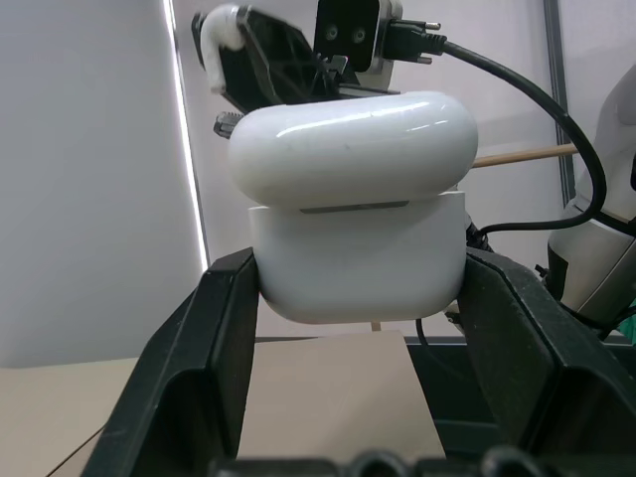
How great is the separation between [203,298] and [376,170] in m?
0.040

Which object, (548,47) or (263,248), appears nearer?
(263,248)

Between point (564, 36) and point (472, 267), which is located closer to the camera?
point (472, 267)

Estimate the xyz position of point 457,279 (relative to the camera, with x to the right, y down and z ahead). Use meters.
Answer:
(0.032, 0.009, 0.089)

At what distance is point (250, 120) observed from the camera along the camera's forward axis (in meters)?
0.078

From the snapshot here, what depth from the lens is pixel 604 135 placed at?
0.907 ft

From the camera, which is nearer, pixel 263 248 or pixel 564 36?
pixel 263 248

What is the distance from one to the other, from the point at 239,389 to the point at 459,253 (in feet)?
0.179

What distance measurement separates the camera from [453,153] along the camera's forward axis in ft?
0.239

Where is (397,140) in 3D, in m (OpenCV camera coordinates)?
(0.014, -0.018, 0.072)

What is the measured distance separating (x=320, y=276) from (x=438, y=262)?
0.086ft

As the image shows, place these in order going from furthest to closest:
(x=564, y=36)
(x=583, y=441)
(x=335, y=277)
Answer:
(x=564, y=36), (x=335, y=277), (x=583, y=441)

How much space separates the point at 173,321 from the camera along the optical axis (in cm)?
6.7

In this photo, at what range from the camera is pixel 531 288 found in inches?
2.86

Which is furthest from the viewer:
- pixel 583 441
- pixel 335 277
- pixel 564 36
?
pixel 564 36

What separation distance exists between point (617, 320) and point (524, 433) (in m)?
0.328

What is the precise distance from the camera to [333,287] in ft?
0.291

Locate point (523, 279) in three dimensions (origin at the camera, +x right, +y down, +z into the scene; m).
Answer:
(0.040, 0.008, 0.076)

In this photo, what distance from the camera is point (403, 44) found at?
0.208 meters

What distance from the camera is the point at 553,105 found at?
0.727 feet

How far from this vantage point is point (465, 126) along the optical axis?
73 millimetres

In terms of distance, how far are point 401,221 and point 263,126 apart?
35mm

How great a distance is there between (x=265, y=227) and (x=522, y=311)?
54 millimetres
